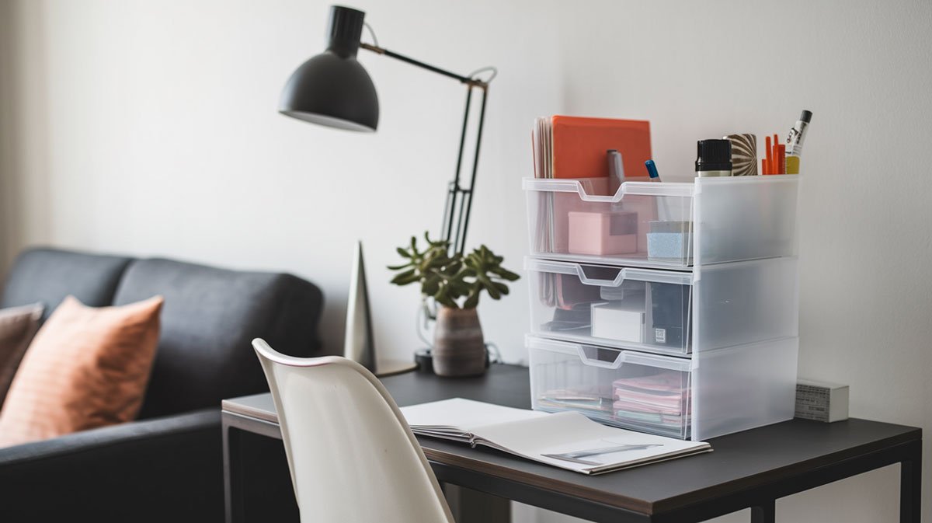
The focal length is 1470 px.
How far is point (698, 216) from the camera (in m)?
1.708
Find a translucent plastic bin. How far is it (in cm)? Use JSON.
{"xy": [662, 220], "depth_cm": 176.0}
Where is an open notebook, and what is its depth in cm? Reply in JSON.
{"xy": [546, 434], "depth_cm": 172.9}
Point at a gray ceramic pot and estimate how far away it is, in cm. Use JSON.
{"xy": [458, 343], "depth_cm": 216.2}
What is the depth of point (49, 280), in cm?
305.6
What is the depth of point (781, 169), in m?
1.802
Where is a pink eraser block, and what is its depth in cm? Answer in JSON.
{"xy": [603, 232], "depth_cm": 181.5}
